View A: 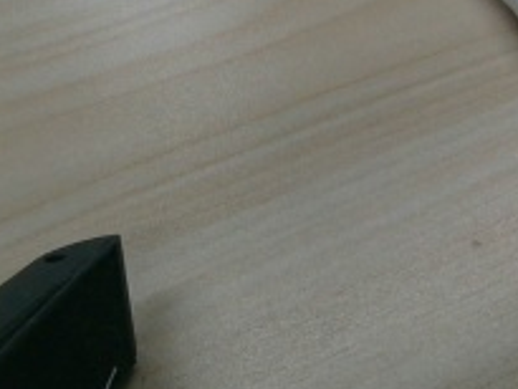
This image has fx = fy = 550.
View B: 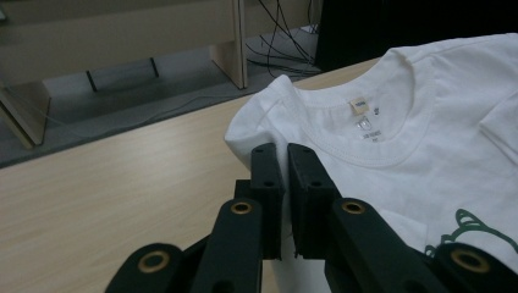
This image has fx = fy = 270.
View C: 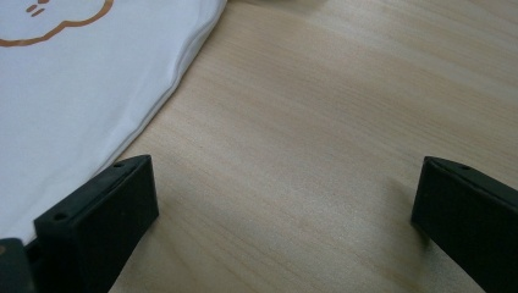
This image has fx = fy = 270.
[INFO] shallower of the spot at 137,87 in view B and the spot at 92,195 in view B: The spot at 92,195 in view B.
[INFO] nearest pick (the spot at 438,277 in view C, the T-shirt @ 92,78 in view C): The spot at 438,277 in view C.
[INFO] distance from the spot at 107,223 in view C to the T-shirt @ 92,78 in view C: 9 cm.
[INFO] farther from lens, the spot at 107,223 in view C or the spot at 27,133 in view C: The spot at 27,133 in view C.
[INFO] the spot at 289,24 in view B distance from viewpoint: 203 cm.
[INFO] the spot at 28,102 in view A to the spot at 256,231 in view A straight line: 6 cm.
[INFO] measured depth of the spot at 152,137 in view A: 12 cm.
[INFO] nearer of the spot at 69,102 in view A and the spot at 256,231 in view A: The spot at 256,231 in view A.
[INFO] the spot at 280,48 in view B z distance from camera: 229 cm.
